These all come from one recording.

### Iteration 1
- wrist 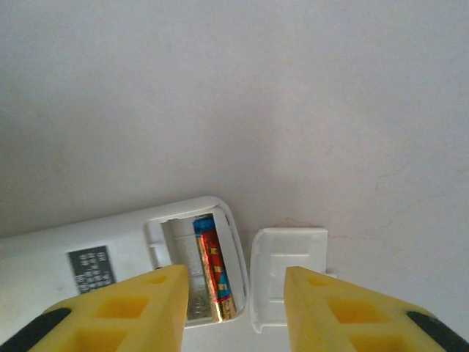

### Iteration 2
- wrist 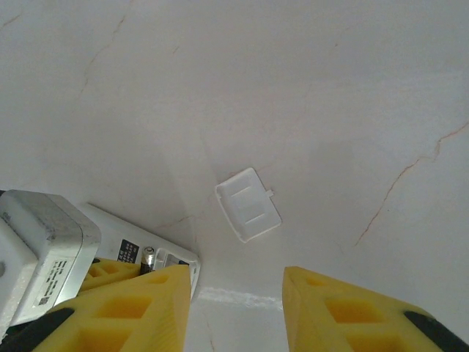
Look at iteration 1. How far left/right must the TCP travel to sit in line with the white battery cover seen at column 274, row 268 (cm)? Just about 1.8 cm right.
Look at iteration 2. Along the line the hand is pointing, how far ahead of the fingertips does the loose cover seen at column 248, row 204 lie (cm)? 12.0 cm along the approach axis.
